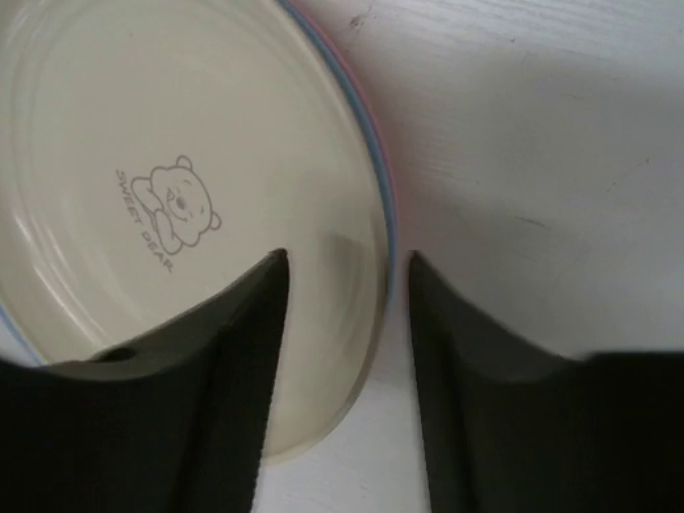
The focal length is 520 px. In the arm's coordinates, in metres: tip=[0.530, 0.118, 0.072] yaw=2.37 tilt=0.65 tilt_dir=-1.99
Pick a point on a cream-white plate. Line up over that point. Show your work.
Cream-white plate: pixel (153, 132)
Going straight down, the gripper lands at: (373, 229)
Gap right in the image ≈ -0.092 m
Gap up in the image ≈ 0.028 m
Image right, in the arm's axes = (cos(yaw), sin(yaw)) = (cos(2.37), sin(2.37)) = (-0.717, 0.697)
Image up, in the arm's axes = (-sin(yaw), cos(yaw)) = (-0.697, -0.717)
Move = gap right * image right + gap up * image up = -0.092 * (-0.717, 0.697) + 0.028 * (-0.697, -0.717) = (0.046, -0.084) m
Goal = tip + move = (0.530, 0.118) + (0.046, -0.084) = (0.576, 0.034) m
Length of the move = sqrt(0.046^2 + (-0.084)^2) = 0.096 m
Lined up already (within 0.02 m)? 0.096 >= 0.02, so no
